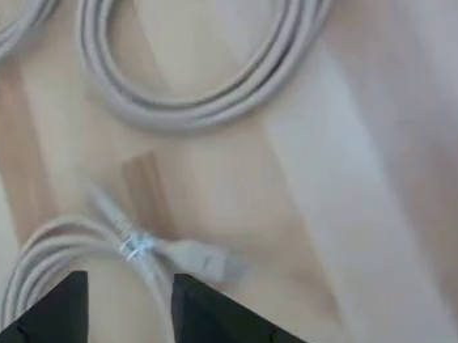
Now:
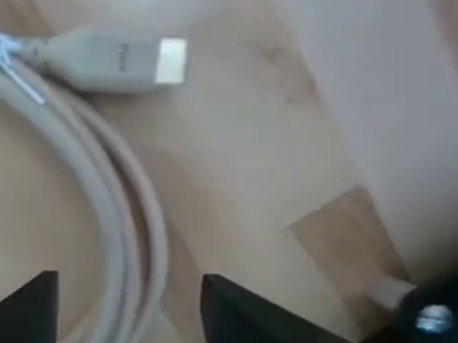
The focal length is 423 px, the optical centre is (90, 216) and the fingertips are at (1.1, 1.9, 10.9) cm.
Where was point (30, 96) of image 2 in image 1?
[148, 275]
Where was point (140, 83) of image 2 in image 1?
[213, 278]
